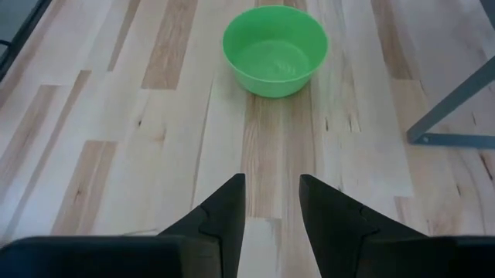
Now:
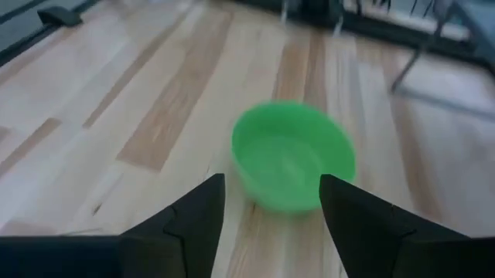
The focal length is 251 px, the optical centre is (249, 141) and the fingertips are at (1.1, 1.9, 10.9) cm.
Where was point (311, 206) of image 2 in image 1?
[300, 87]
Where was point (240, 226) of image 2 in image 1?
[246, 113]
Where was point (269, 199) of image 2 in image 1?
[265, 90]
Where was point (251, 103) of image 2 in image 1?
[235, 15]
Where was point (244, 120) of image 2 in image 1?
[232, 30]
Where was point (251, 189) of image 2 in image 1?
[250, 85]
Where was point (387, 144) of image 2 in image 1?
[364, 29]
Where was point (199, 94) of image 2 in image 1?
[191, 21]
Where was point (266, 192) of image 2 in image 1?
[262, 85]
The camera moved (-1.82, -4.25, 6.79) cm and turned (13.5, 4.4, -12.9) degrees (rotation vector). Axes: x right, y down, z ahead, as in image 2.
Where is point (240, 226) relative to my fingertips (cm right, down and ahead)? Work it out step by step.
In image 1: (246, 113)
Lens distortion: small
Corrected for the turn = (246, 113) rotated by (-13.5, -4.4, 12.9) degrees = (226, 170)
Disparity in y = 170 − 226 = -56 px
Pixels from centre = 170 − 141 = 29 px
Depth = (focal length × move down − pixels from centre × move ahead) ÷ disparity = (251 × (-4.25) − 29 × 6.79) ÷ (-56) = (-1066.75 − 196.91) ÷ (-56) = -1263.66 ÷ (-56) = 22.6 cm
Right of the camera = (x − centre x) × depth ÷ focal length = (240 − 249) × 22.6 ÷ 251 = -0.8 cm
Down from the camera = (y − centre y) × depth ÷ focal length = (226 − 141) × 22.6 ÷ 251 = 7.7 cm
From the fingertips = (right, down, depth) − fingertips = (-0.8, 7.7, 22.6) − (1.1, 1.9, 10.9) = (-1.9, 5.8, 11.7) cm
If I closed now, would that point be between the fingertips? no
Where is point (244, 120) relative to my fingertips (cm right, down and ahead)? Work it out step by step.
In image 1: (232, 30)
Lens distortion: small
Corrected for the turn = (232, 30) rotated by (-13.5, -4.4, 12.9) degrees = (232, 91)
Disparity in y = 91 − 120 = -29 px
Pixels from centre = 91 − 141 = -50 px
Depth = (focal length × move down − pixels from centre × move ahead) ÷ disparity = (251 × (-4.25) − (-50) × 6.79) ÷ (-29) = (-1066.75 − (-339.5)) ÷ (-29) = -727.25 ÷ (-29) = 25.1 cm
Right of the camera = (x − centre x) × depth ÷ focal length = (244 − 249) × 25.1 ÷ 251 = -0.5 cm
Down from the camera = (y − centre y) × depth ÷ focal length = (120 − 141) × 25.1 ÷ 251 = -2.1 cm
From the fingertips = (right, down, depth) − fingertips = (-0.5, -2.1, 25.1) − (1.1, 1.9, 10.9) = (-1.6, -4.0, 14.2) cm
If I closed now, would that point be between the fingertips? no
